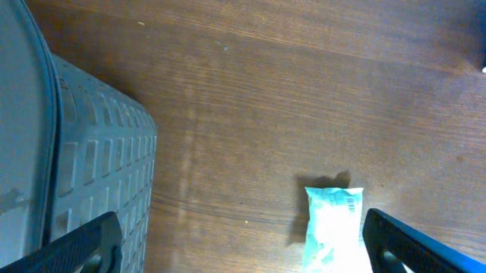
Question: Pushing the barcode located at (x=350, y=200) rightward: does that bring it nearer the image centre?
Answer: No

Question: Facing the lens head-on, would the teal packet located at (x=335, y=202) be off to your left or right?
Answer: Left

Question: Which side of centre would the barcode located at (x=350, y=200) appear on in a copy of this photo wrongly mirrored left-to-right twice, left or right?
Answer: Right

